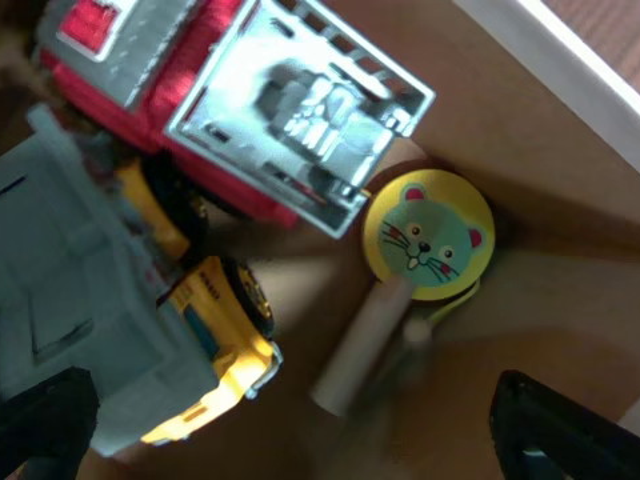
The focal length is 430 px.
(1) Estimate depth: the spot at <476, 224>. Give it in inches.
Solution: The depth is 6.8 in.
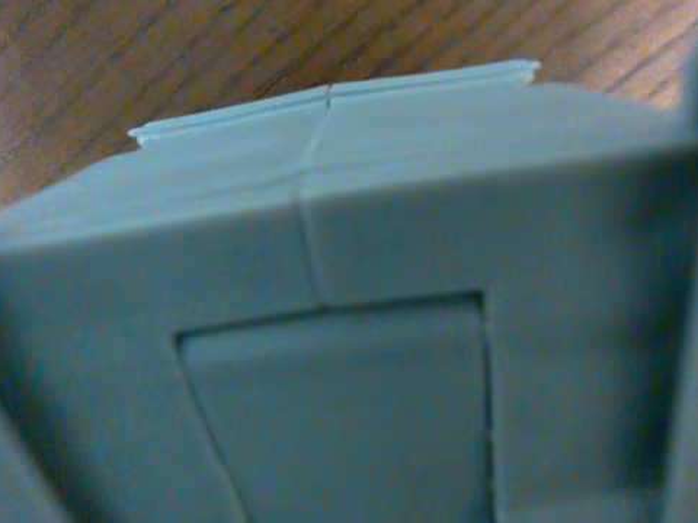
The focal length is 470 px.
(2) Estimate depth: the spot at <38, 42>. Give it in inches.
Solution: The depth is 3.0 in.
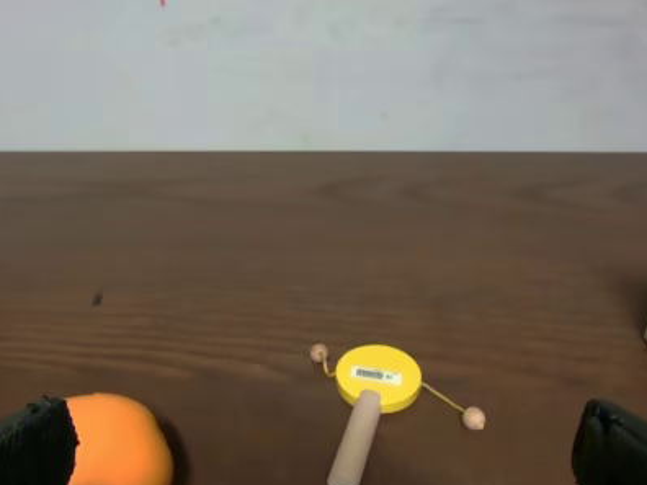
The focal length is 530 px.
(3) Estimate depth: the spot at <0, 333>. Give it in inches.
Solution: The depth is 14.2 in.
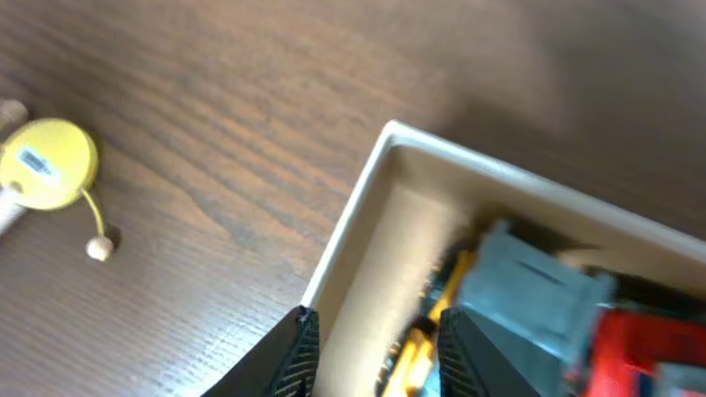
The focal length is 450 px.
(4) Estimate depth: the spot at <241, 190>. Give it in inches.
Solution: The depth is 9.7 in.
